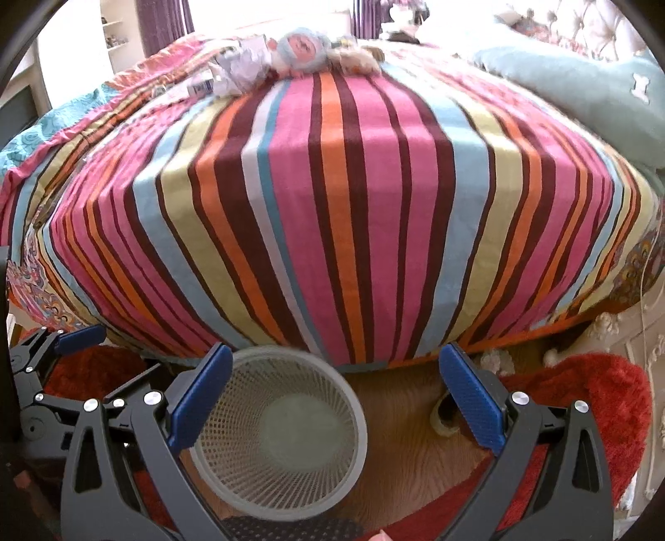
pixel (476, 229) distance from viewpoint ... 7.6 inches.
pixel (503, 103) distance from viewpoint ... 8.4 inches.
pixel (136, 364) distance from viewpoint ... 14.5 inches.
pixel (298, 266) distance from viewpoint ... 8.7 inches.
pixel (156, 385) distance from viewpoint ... 4.5 inches.
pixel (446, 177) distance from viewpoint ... 6.5 inches.
